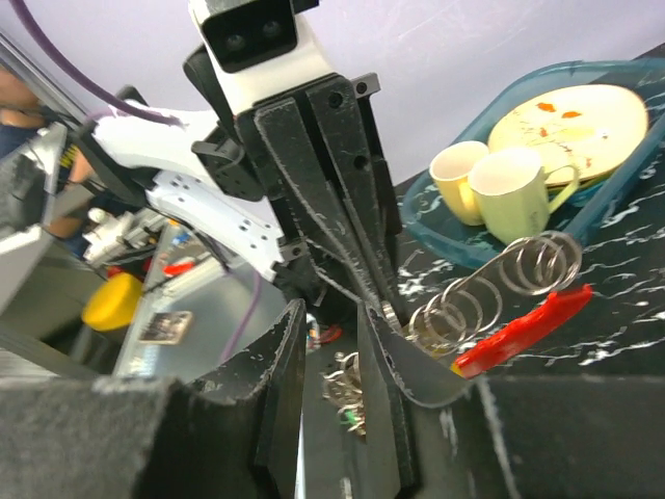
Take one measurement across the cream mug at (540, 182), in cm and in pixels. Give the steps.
Real size ≈ 13.3 cm
Opposite edges: (479, 208), (577, 168)
Size in pixels = √((577 - 479)² + (208 - 168)²) = 106 px
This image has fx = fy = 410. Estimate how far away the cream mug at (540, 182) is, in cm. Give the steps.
Distance from the camera = focal length · real size / size in pixels = 410 · 13.3 / 106 = 51.4 cm
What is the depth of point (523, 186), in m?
0.452
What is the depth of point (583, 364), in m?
0.412
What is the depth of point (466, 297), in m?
0.162
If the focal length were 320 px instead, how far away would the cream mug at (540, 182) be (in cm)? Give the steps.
Distance from the camera = focal length · real size / size in pixels = 320 · 13.3 / 106 = 40.2 cm
